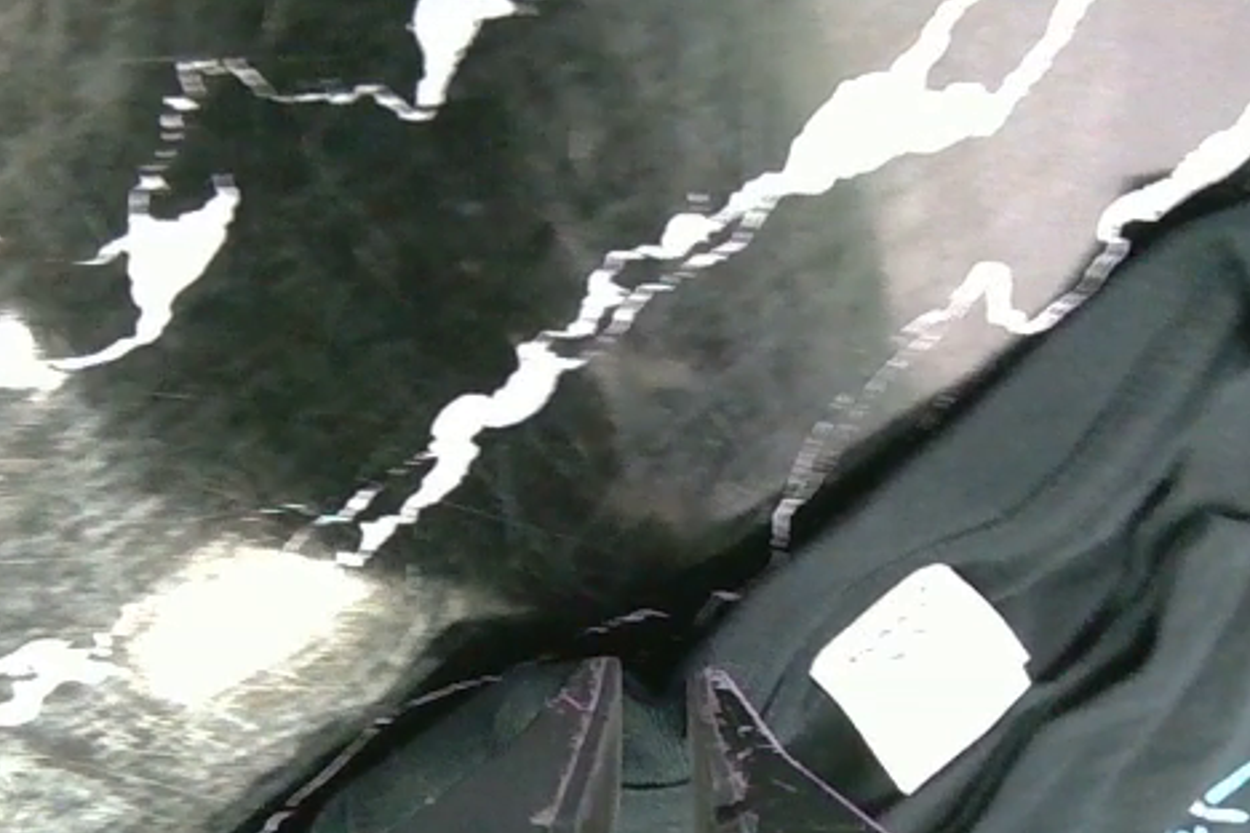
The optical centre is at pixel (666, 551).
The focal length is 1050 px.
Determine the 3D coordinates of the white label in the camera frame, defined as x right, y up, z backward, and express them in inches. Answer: (1.8, -0.8, -7.2)
